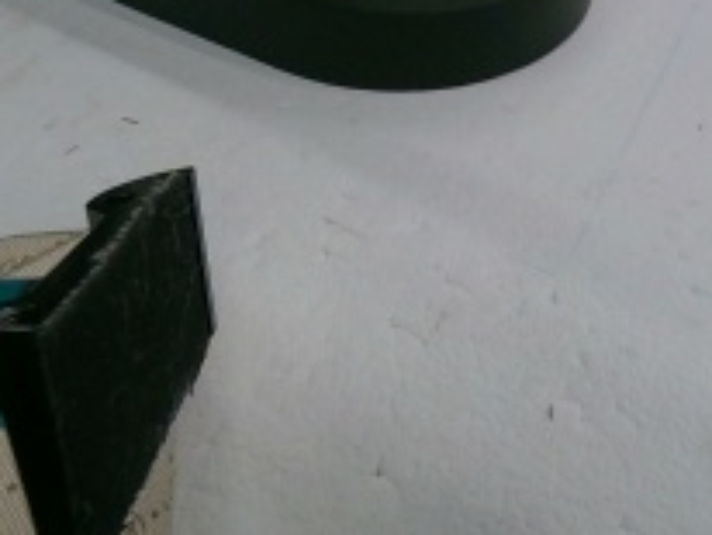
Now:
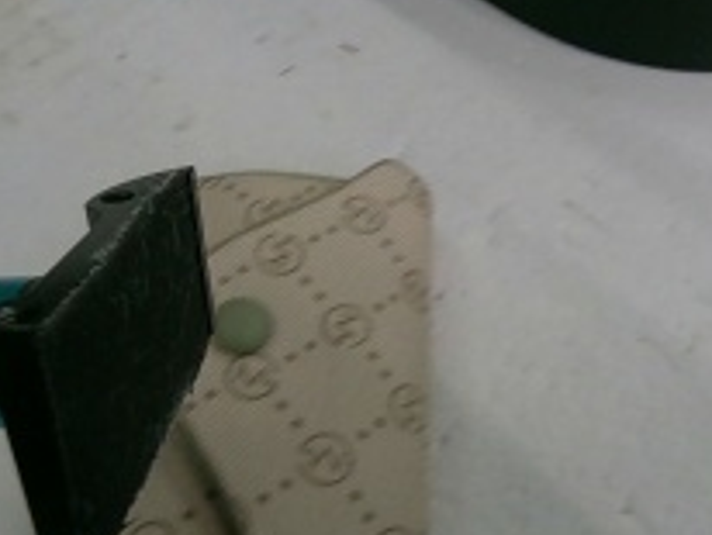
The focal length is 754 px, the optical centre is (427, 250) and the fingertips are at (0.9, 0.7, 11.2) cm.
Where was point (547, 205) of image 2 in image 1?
[309, 224]
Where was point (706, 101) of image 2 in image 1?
[457, 111]
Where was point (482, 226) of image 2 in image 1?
[250, 252]
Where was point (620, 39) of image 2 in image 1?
[379, 72]
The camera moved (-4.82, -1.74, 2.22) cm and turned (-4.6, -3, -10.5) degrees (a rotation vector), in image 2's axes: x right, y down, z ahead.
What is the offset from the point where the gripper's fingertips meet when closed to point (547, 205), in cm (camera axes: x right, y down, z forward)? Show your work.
Match in image 1: (309, 224)
Lens distortion: small
Corrected for the turn = (309, 224) rotated by (4.6, 3, 10.5) degrees = (361, 146)
Shift in x = 361 - 547 = -186 px
Pixels from centre = 361 - 427 = -66 px
Depth = (focal length * move right - pixels from centre * move ahead) / shift = (754 * (-4.82) - (-66) * 2.22) / (-186) = (-3634.28 - (-146.52)) / (-186) = -3487.76 / (-186) = 18.8 cm
Right of the camera = (x - centre x) * depth / focal length = (547 - 427) * 18.8 / 754 = 3.0 cm
Down from the camera = (y - centre y) * depth / focal length = (205 - 250) * 18.8 / 754 = -1.1 cm
Offset = (right, down, depth) - fingertips = (3.0, -1.1, 18.8) - (0.9, 0.7, 11.2) = (2.1, -1.8, 7.6) cm
Would closing now pinch that exact spot? no
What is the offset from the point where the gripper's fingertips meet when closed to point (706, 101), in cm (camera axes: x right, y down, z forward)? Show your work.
Match in image 1: (457, 111)
Lens distortion: small
Corrected for the turn = (457, 111) rotated by (4.6, 3, 10.5) degrees = (528, 59)
Shift in x = 528 - 706 = -178 px
Pixels from centre = 528 - 427 = 101 px
Depth = (focal length * move right - pixels from centre * move ahead) / shift = (754 * (-4.82) - 101 * 2.22) / (-178) = (-3634.28 - 224.22) / (-178) = -3858.5 / (-178) = 21.7 cm
Right of the camera = (x - centre x) * depth / focal length = (706 - 427) * 21.7 / 754 = 8.0 cm
Down from the camera = (y - centre y) * depth / focal length = (101 - 250) * 21.7 / 754 = -4.3 cm
Offset = (right, down, depth) - fingertips = (8.0, -4.3, 21.7) - (0.9, 0.7, 11.2) = (7.1, -5.0, 10.5) cm
Would closing now pinch that exact spot? no
